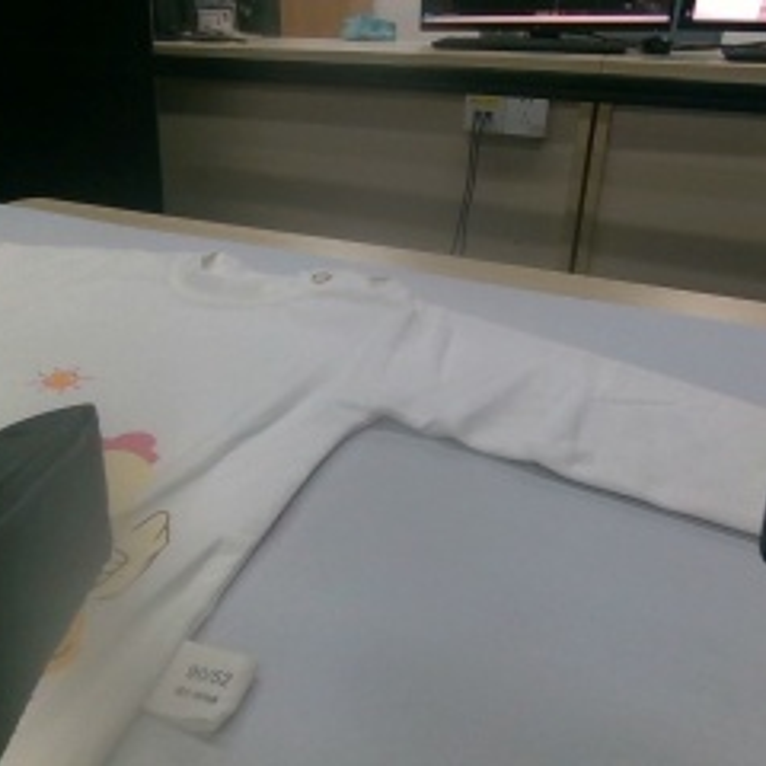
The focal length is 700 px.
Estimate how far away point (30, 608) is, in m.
0.070
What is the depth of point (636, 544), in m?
0.234
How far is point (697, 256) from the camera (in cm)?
143.6
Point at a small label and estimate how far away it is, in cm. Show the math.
Position in the image: (196, 694)
Edges: (179, 725), (220, 653)
Apparent span = sqrt((220 - 179)^2 + (725 - 653)^2) = 83 px
Real span ≈ 2.1 cm
Depth = focal length * real span / apparent span = 700 * 2.1 / 83 = 17.7 cm
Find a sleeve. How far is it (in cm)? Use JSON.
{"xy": [550, 406], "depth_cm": 31.0}
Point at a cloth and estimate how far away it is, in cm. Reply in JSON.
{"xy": [234, 365], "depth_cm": 34.3}
